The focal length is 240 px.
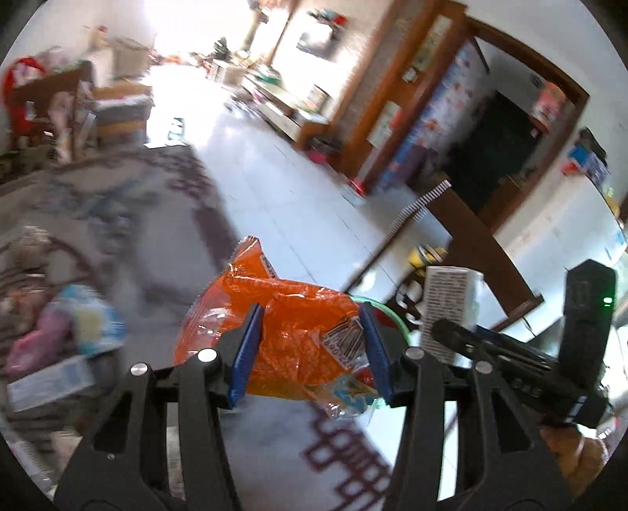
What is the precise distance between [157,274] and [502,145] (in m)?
4.063

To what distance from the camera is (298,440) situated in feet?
0.737

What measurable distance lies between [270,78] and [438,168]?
285.8 centimetres

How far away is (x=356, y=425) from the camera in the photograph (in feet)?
0.863

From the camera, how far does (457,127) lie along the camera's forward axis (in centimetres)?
253.7

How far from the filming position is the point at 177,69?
3.665 metres

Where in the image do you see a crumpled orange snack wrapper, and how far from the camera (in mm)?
[298, 315], 117 mm

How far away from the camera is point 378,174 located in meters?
2.252

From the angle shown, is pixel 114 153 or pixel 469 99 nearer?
pixel 114 153

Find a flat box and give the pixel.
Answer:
(52,384)

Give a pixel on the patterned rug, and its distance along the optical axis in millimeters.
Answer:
[118, 220], 319 millimeters

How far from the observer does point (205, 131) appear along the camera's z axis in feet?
7.119

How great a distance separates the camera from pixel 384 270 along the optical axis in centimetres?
174.4

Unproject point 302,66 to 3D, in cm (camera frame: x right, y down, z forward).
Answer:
(-13.3, -245.4, 263.4)

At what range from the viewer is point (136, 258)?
29.7cm

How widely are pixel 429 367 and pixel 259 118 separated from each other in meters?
3.416

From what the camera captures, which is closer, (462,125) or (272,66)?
(462,125)

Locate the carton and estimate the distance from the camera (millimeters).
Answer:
(448, 311), 161 millimeters

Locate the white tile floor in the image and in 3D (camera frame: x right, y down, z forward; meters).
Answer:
(298, 189), at (-0.112, -0.484, 2.010)

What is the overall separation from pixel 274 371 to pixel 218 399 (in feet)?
0.151

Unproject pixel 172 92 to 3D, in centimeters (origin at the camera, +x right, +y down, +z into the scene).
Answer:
(-210.5, -231.0, 263.8)

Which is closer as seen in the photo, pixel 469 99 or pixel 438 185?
pixel 438 185
